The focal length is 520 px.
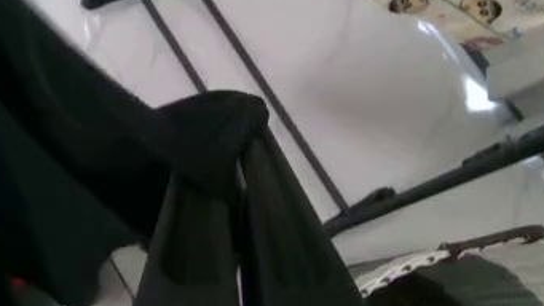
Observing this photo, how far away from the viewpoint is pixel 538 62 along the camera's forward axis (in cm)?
135.8

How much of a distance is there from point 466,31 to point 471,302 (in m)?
0.566

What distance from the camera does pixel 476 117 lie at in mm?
1461

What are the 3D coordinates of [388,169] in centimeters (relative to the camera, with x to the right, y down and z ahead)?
(26.8, 3.9, 130.0)

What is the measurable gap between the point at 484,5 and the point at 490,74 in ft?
3.015

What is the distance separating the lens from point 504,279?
0.938 m

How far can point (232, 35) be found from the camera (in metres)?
1.260

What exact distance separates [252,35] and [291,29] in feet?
0.361

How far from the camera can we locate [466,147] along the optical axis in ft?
4.632

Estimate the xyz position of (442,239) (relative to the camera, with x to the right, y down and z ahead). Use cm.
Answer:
(38.7, 20.2, 129.2)

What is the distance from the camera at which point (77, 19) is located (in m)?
1.109

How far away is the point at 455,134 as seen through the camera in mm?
1417

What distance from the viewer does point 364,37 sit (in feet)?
4.647

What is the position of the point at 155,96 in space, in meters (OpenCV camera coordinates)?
(-0.260, -0.126, 1.120)

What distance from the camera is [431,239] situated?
128.1cm
